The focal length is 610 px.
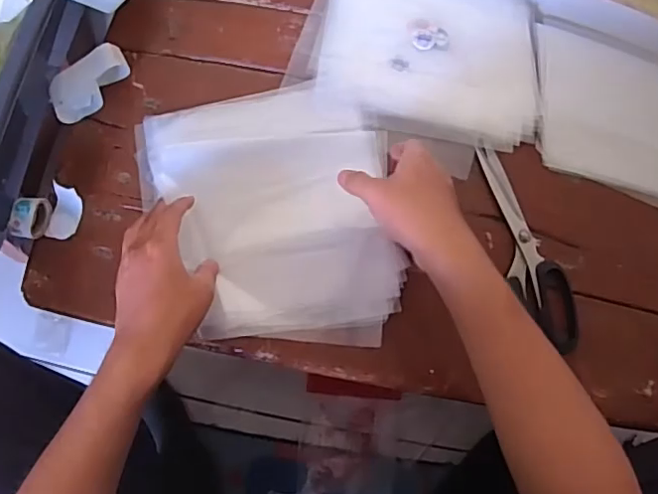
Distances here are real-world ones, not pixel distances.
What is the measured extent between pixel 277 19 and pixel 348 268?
273mm

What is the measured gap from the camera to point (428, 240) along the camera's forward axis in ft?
1.362

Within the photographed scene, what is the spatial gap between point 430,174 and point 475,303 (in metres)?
0.111

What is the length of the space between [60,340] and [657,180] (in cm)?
77.2

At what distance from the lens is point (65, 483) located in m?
0.350

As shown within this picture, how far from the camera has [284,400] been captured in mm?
774

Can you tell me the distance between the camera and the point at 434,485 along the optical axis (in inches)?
30.03

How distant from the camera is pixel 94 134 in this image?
550 mm

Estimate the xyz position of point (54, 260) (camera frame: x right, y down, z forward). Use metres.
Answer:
(-0.246, 0.010, 0.510)

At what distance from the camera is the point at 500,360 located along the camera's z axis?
38.1 centimetres

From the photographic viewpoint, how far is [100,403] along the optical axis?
387 mm

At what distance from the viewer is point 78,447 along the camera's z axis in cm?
36.7

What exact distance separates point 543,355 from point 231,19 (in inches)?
17.62

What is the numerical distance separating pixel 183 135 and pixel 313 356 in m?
0.233

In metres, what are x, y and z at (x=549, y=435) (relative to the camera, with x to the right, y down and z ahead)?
(0.139, 0.113, 0.348)

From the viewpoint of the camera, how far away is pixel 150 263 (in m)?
0.444

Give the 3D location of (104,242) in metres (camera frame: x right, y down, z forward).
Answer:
(-0.200, -0.005, 0.521)
